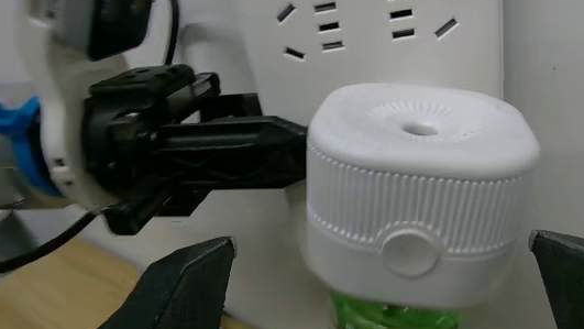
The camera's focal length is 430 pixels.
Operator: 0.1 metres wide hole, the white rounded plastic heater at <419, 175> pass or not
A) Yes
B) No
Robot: A) Yes
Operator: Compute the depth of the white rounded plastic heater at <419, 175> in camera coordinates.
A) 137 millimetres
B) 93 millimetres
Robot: B) 93 millimetres
